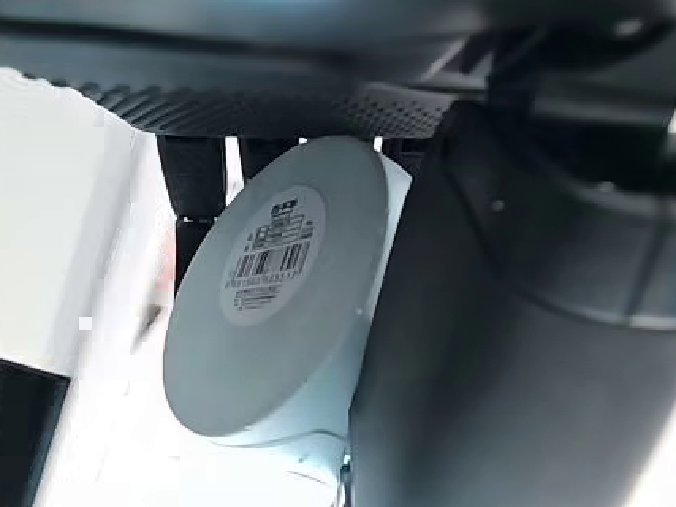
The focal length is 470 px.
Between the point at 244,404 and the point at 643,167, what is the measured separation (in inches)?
2.57

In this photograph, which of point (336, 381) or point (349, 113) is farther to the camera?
point (349, 113)

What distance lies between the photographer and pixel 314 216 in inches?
3.73

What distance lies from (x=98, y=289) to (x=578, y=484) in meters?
0.655

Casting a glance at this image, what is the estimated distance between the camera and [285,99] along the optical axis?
0.092 metres

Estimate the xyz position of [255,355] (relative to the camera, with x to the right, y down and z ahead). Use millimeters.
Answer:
(-15, 19, 85)

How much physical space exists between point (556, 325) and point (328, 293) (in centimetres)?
3.9

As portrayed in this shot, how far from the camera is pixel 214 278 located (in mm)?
109

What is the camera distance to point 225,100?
0.297ft

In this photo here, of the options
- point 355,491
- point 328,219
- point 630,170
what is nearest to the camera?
point 630,170

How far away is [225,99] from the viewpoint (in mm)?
91

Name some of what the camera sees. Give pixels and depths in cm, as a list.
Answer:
- label (274,255): 9.7 cm

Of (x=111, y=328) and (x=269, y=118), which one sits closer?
(x=269, y=118)

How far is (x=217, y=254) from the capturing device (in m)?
0.113

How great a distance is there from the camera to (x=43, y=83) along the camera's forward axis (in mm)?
584

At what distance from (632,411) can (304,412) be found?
0.142 feet

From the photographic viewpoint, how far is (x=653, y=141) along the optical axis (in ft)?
0.166

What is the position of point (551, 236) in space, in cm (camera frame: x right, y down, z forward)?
(2.0, -0.2, 4.6)
